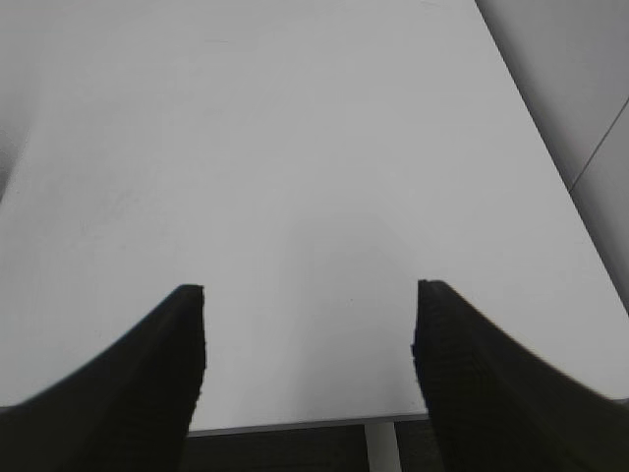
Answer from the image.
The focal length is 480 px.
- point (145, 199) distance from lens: 43.2 cm
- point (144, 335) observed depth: 9.2 cm
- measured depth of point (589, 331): 36.0 cm
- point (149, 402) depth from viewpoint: 8.5 cm
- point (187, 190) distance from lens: 43.8 cm
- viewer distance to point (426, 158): 46.2 cm
